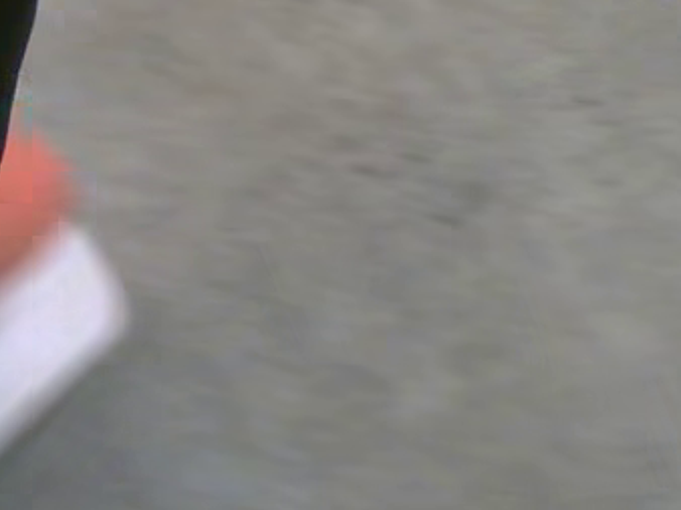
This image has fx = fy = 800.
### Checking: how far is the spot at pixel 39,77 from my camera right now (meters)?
0.606

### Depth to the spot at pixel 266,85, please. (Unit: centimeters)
59.7

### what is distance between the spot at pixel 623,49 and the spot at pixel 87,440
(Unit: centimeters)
52.1

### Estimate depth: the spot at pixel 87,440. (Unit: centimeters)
66.5

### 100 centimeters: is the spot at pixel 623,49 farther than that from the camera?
no

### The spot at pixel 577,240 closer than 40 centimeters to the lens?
no

